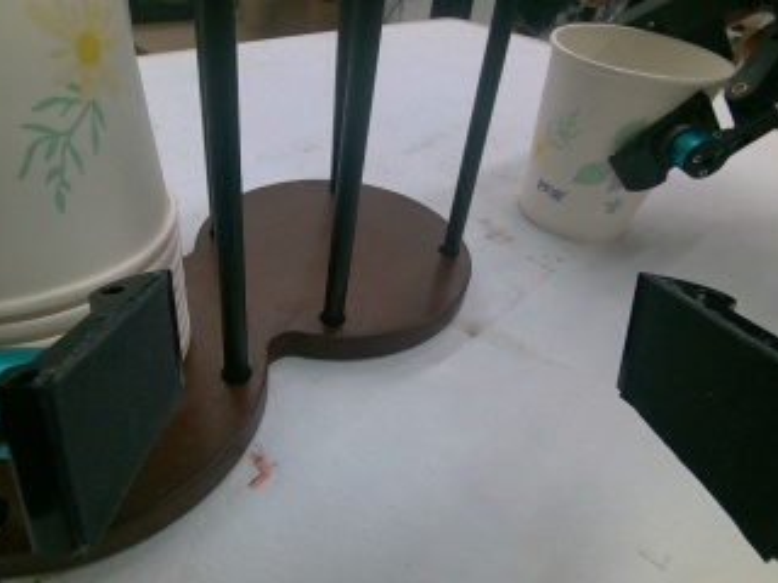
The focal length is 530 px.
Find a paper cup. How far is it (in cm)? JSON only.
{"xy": [626, 71], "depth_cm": 20.0}
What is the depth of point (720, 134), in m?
0.20
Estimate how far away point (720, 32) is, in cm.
23.3
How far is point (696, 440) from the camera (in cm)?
7.8
